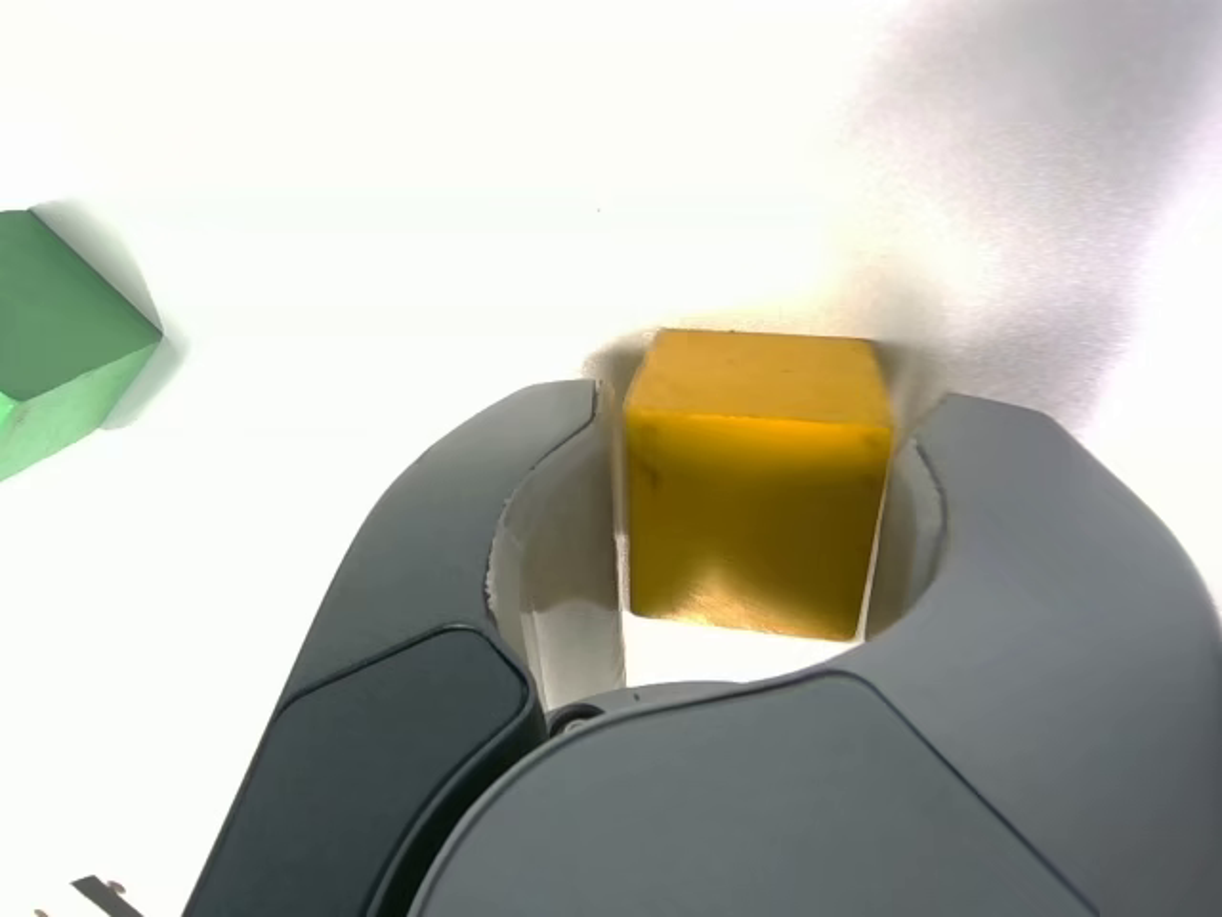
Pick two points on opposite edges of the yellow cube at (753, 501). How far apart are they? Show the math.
Actual span ≈ 5.3 cm
Endpoints: (746, 626), (763, 334)
Span in the image = √((763 - 746)² + (626 - 334)²) = 292 px
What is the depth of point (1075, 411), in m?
0.14
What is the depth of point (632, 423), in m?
0.11
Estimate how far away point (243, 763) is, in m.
0.25
